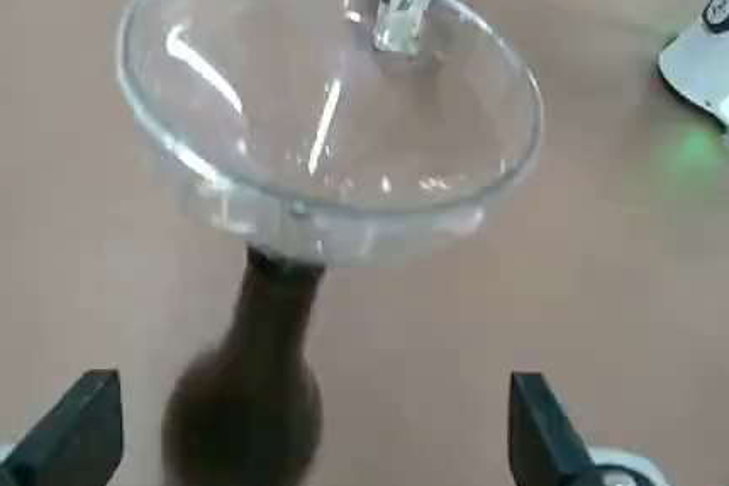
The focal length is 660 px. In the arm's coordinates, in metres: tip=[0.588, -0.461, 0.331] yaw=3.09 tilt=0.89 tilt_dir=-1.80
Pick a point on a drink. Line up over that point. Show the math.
Drink: at (394, 33)
Where the gripper would land: below the picture
Error right in the picture ≈ 0.019 m
Error up in the picture ≈ 0.124 m
Picture right, in the arm's axes = (cos(yaw), sin(yaw)) = (cos(3.09), sin(3.09)) = (-0.999, 0.052)
Picture up, in the arm's axes = (-sin(yaw), cos(yaw)) = (-0.052, -0.999)
Move = error right × picture right + error up × picture up = 0.019 × (-0.999, 0.052) + 0.124 × (-0.052, -0.999) = (-0.025, -0.123) m
Target = tip + move = (0.588, -0.461) + (-0.025, -0.123) = (0.563, -0.584) m
Distance to move = √((-0.025)² + (-0.123)²) = 0.126 m
Lined up already (within 0.02 m)? 0.126 ≥ 0.02, so no
